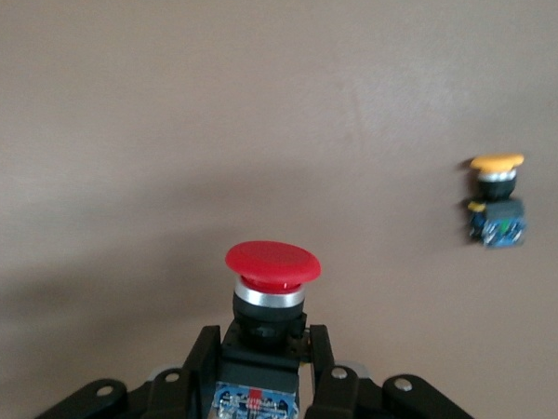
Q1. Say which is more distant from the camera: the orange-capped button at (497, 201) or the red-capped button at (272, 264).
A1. the orange-capped button

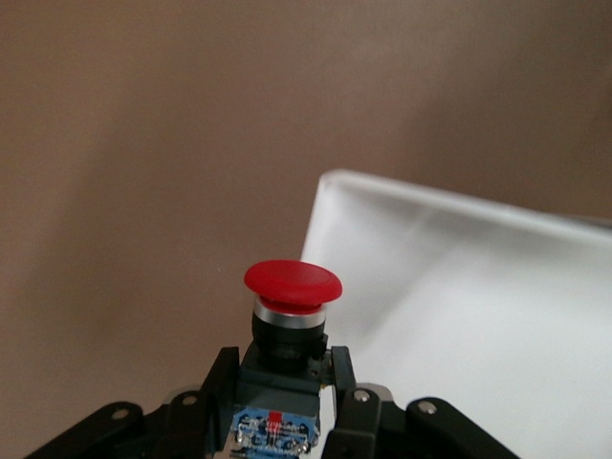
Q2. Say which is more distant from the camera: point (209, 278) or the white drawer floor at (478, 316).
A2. point (209, 278)

